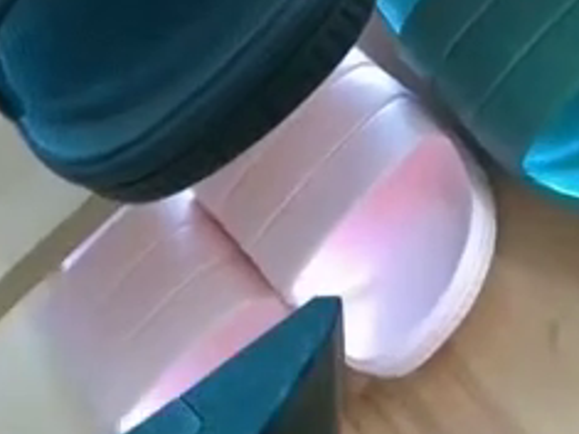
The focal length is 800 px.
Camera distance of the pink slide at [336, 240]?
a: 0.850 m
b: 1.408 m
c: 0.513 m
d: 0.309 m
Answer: d: 0.309 m
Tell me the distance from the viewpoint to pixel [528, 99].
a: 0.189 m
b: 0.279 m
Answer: b: 0.279 m
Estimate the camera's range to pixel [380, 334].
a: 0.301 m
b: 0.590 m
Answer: a: 0.301 m
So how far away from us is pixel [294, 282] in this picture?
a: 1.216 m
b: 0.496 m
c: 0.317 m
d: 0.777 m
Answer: c: 0.317 m
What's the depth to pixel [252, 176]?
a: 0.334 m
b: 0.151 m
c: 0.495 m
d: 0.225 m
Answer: a: 0.334 m
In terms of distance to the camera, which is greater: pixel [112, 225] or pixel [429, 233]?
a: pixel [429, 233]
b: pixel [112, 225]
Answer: b: pixel [112, 225]
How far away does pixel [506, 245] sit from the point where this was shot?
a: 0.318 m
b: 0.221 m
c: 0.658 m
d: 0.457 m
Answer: a: 0.318 m
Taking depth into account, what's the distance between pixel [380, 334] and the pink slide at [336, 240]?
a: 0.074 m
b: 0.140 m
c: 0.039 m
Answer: c: 0.039 m
